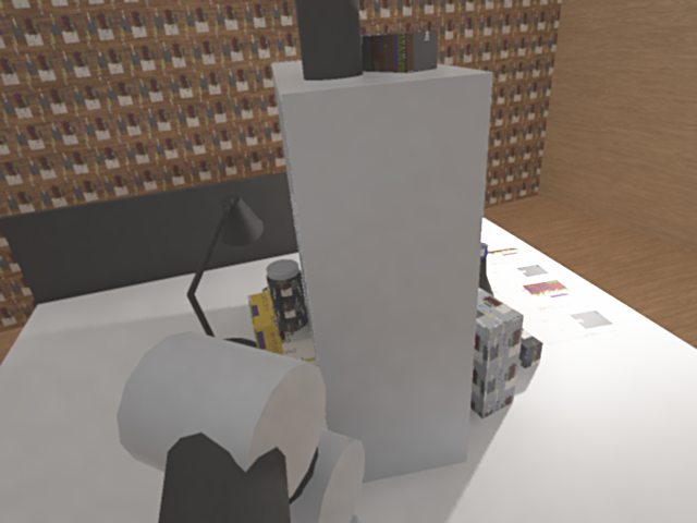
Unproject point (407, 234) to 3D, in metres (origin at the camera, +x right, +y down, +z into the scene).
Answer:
(0.061, -0.027, 0.457)

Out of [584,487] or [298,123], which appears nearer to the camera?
[298,123]

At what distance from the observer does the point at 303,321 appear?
3.095 feet

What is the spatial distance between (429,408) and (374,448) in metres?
0.094

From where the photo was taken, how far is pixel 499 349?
0.650m

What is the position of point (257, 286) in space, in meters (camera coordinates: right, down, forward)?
(-0.232, 0.063, 1.134)

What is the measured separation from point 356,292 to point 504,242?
882 mm

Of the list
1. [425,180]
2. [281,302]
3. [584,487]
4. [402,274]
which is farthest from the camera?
[281,302]

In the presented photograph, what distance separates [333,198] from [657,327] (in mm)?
782

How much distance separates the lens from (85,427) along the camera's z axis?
0.751 metres

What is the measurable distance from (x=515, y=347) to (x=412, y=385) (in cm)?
21.0

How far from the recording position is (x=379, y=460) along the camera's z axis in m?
0.603

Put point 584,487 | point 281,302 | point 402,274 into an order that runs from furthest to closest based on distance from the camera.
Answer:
point 281,302
point 584,487
point 402,274

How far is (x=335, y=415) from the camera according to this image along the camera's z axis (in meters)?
0.553

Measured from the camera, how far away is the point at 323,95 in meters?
0.382

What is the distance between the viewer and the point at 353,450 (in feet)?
1.435

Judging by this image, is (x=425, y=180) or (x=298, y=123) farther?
(x=425, y=180)

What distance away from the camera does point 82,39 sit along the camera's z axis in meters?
2.341

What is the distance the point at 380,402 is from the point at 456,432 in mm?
130

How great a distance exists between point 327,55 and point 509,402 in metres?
0.588

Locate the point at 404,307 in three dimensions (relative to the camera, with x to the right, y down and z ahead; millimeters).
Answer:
(63, 52, 497)

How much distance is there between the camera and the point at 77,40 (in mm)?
2335
